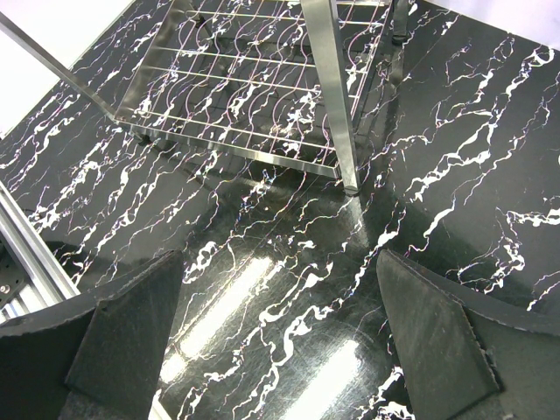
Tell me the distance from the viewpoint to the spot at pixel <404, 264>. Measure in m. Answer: 0.121 meters
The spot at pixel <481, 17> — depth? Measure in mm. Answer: 491 millimeters
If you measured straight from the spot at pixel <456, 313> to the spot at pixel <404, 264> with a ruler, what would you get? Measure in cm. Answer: 3.9 centimeters
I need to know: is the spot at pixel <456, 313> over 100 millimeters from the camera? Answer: No
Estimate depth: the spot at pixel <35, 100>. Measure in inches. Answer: 28.0 inches
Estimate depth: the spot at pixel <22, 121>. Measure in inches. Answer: 27.6 inches
